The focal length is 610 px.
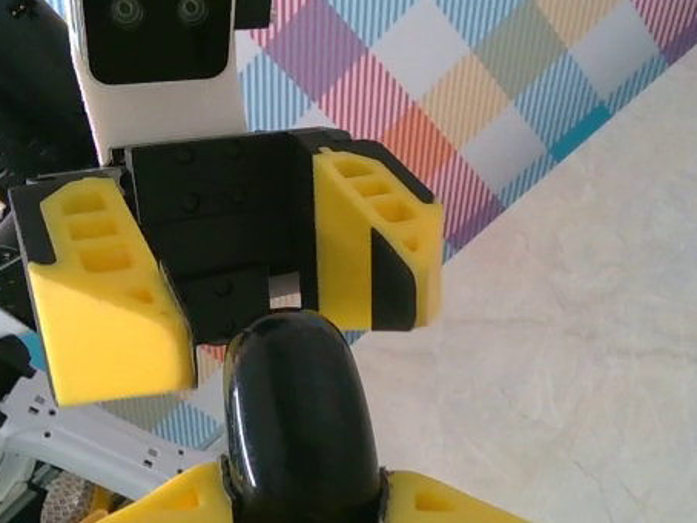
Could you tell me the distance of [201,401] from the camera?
874mm

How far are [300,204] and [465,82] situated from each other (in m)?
0.61

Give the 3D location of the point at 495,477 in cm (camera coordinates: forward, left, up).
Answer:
(52.5, -12.6, -18.7)

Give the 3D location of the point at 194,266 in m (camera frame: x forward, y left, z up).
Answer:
(0.193, 0.050, -0.002)

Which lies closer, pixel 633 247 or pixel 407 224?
pixel 407 224

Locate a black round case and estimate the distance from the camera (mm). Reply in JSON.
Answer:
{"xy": [297, 433], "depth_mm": 76}

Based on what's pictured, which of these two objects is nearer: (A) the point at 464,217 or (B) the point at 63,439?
(B) the point at 63,439

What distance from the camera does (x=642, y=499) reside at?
43.3cm

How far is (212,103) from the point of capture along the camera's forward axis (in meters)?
0.19

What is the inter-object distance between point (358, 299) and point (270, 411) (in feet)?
0.32

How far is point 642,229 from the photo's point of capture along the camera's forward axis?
0.59m

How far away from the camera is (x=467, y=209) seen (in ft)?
2.71

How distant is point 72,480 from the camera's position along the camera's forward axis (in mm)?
960

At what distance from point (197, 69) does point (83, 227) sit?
0.06 meters

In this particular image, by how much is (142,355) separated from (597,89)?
2.596ft

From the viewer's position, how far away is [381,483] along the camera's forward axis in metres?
0.08

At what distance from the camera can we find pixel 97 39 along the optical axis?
15.5 centimetres

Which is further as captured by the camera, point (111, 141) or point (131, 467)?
point (131, 467)
